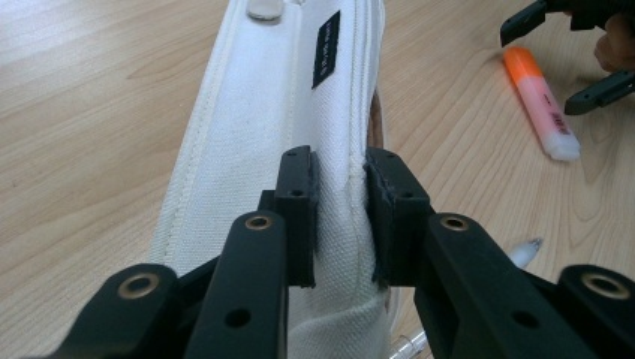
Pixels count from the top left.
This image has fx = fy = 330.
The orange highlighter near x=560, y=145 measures 23 millimeters across.
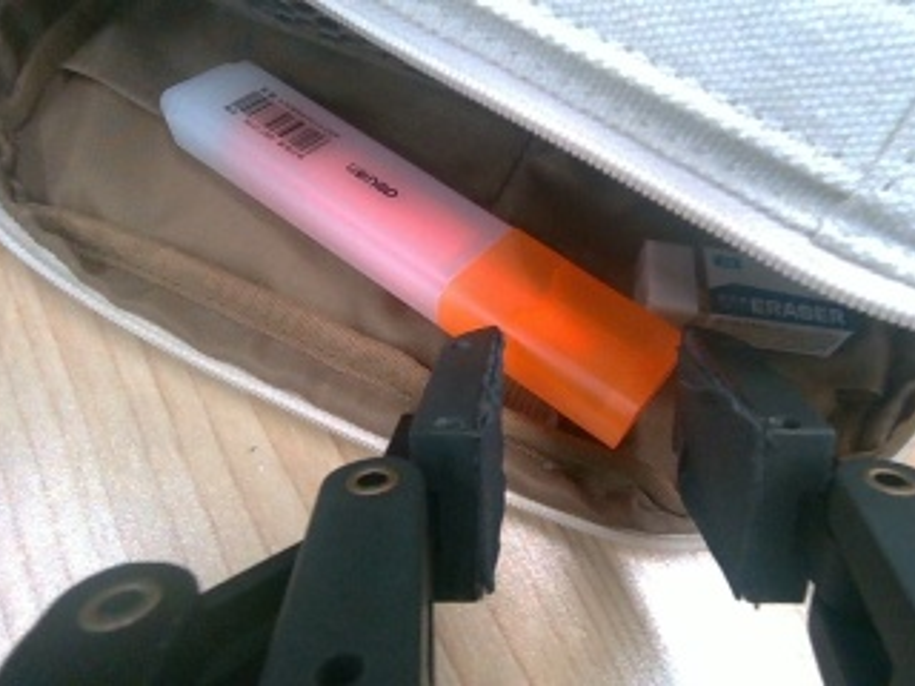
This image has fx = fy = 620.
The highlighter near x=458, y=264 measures 23 millimeters across.
